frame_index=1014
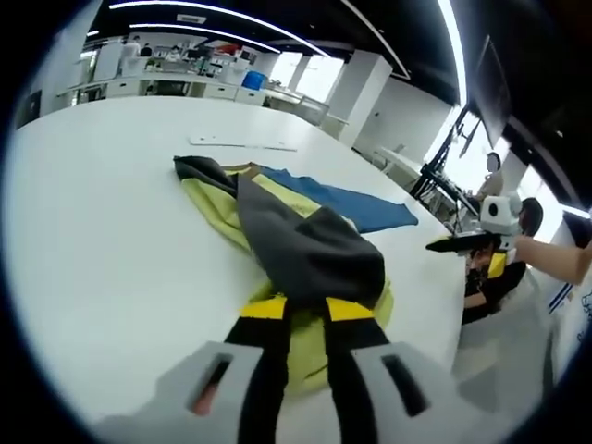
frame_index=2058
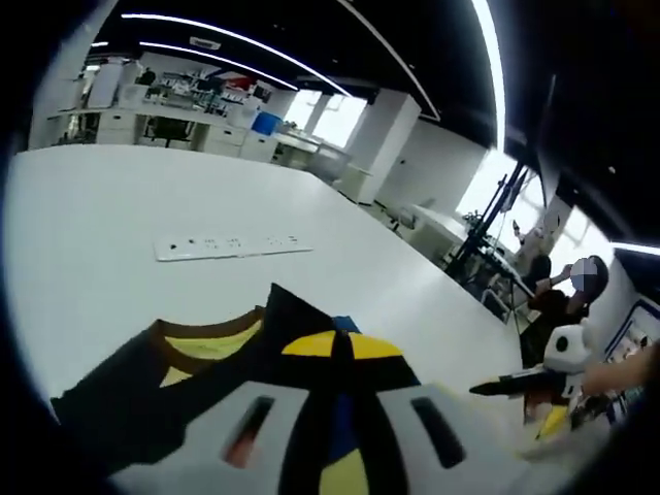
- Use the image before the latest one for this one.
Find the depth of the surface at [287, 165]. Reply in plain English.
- Estimated at 42.2 cm.
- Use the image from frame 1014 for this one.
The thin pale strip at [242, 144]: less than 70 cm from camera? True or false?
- true
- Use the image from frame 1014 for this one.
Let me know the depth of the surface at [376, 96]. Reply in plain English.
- About 385.5 cm from the camera.
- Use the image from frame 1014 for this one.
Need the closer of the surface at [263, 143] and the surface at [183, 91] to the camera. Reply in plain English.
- Looks like the surface at [263, 143].
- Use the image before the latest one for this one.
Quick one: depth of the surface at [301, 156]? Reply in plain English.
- 50.4 cm, roughly.
